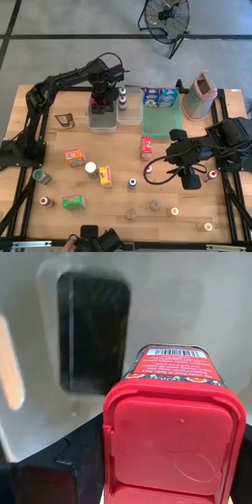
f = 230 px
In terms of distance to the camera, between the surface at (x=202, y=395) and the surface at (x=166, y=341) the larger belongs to the surface at (x=166, y=341).
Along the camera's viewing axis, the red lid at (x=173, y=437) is 73 mm out.
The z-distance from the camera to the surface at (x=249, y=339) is 189 mm.
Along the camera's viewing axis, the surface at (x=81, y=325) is 184 mm out.
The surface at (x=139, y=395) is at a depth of 73 mm.
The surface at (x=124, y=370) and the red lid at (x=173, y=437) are 131 mm apart.
